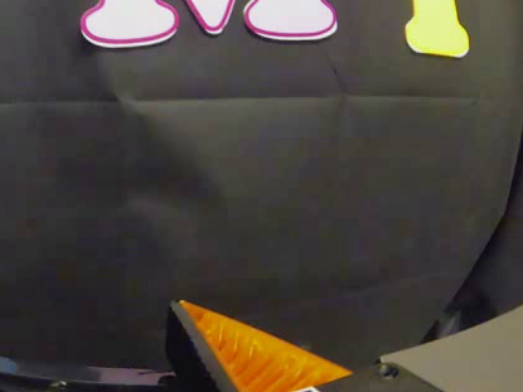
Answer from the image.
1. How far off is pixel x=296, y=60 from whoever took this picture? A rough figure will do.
Close to 21 in.
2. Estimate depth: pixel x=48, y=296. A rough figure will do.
It's roughly 21 in from the lens.
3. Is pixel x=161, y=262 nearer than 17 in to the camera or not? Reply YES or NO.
NO
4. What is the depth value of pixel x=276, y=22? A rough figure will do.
Roughly 20 in from the viewpoint.
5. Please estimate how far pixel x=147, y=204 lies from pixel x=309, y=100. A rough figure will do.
About 11 in, straight-line.
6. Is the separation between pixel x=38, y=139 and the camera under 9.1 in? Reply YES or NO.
NO
